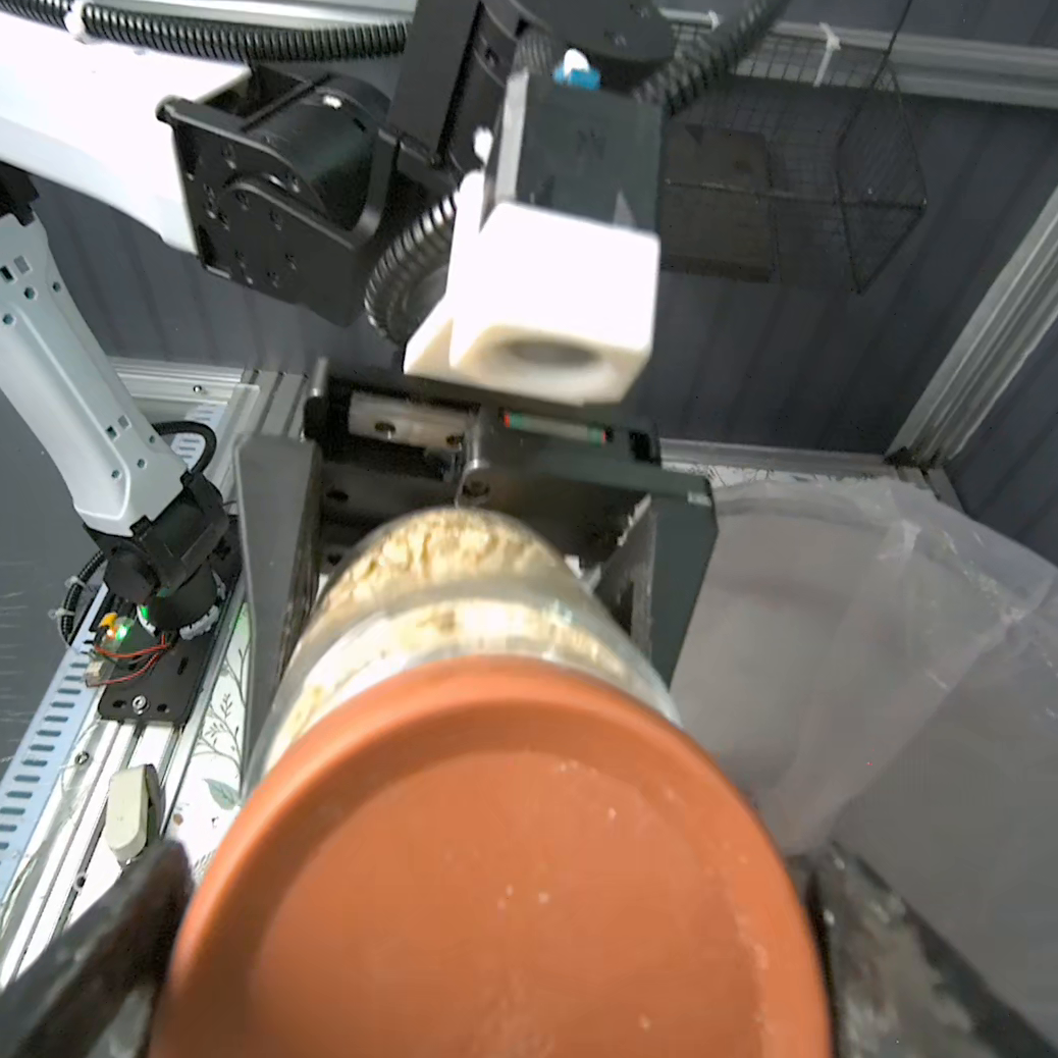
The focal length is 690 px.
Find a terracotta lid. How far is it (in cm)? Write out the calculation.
Position in the image: (493, 918)
Edge pixels: (202, 886), (791, 886)
Size in the image = 791 - 202 = 589 px
True size ~ 6.3 cm
Depth = focal length * true size / size in the image = 690 * 6.3 / 589 = 7.4 cm
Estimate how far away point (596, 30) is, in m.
0.17
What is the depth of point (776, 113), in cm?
57.9
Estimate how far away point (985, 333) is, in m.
0.71
